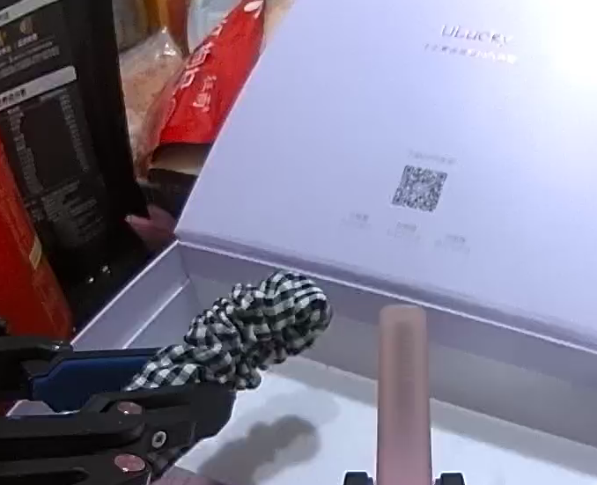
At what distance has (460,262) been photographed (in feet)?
0.657

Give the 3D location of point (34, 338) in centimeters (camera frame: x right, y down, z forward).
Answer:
(-8.7, 2.7, 16.0)

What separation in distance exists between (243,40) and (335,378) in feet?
0.652

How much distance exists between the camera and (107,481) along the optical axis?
9.8 cm

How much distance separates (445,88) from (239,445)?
0.182 meters

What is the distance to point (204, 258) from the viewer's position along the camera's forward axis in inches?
9.99

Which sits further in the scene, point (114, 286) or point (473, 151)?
point (114, 286)

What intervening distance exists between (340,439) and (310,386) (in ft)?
0.109

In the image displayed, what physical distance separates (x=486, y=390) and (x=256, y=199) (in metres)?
0.132

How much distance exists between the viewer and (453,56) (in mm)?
239

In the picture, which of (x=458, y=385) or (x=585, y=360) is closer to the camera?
(x=585, y=360)

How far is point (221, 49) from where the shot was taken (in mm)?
313

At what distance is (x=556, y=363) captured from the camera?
0.597 ft

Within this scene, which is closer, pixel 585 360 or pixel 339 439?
pixel 585 360

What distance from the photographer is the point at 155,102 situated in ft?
1.108

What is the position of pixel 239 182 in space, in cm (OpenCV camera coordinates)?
(-2.8, -2.9, 25.6)

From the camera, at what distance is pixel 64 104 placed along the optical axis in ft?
0.949

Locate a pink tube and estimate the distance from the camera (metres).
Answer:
(404, 450), 0.110 metres
